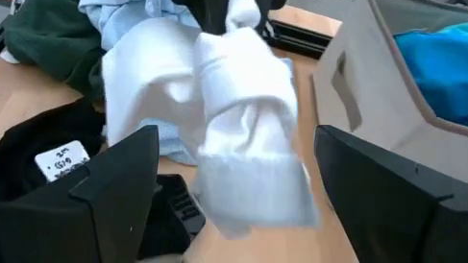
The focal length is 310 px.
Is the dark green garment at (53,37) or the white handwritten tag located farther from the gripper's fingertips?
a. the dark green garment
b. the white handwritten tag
a
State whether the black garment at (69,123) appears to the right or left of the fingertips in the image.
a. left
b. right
a
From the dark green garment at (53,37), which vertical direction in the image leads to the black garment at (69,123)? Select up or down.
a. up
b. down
b
